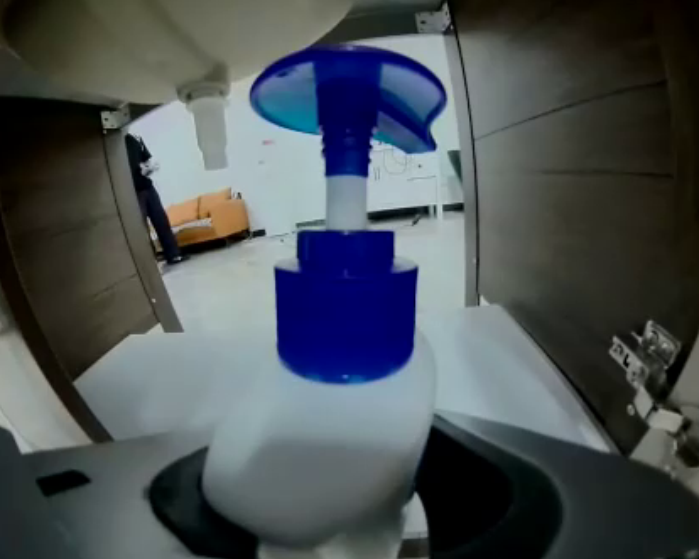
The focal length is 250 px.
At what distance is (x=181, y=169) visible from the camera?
9.982 ft

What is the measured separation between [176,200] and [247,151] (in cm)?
130.7

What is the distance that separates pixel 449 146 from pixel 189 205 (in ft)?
11.162

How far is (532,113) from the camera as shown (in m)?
0.208

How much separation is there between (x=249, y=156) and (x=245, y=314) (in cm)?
271.7

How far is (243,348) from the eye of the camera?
352mm

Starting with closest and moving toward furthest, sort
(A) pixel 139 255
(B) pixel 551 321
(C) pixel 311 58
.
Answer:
(C) pixel 311 58 → (B) pixel 551 321 → (A) pixel 139 255

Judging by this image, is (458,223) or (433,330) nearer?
(433,330)

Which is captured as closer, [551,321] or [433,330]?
[551,321]

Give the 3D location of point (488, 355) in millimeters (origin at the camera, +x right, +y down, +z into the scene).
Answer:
(165, 90, 271)

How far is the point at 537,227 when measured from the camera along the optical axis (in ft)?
0.824

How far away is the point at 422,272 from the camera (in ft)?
3.974

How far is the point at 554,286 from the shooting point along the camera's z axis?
236 mm

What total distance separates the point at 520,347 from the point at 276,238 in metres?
2.744

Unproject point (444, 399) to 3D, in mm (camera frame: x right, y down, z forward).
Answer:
(93, 117, 225)

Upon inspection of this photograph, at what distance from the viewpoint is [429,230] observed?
2040 millimetres

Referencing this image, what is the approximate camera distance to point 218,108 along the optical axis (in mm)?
268
